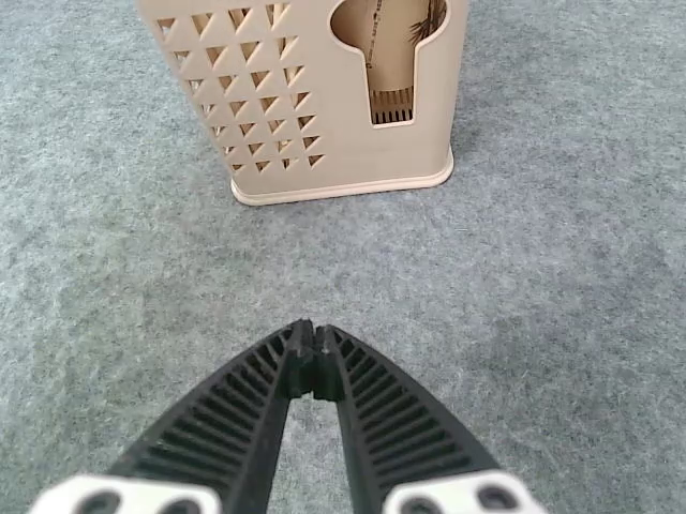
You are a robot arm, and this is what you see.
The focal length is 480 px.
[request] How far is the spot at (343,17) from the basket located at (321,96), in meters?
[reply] It's about 0.042 meters.
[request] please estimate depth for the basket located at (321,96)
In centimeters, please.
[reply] I'd say 23.9 centimeters.
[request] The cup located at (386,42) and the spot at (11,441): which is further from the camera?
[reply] Probably the spot at (11,441).
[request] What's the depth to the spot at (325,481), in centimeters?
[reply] 22.8 centimeters from the camera.
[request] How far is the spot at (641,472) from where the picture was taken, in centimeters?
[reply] Estimated at 21.5 centimeters.
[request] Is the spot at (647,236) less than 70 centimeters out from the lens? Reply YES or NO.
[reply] YES
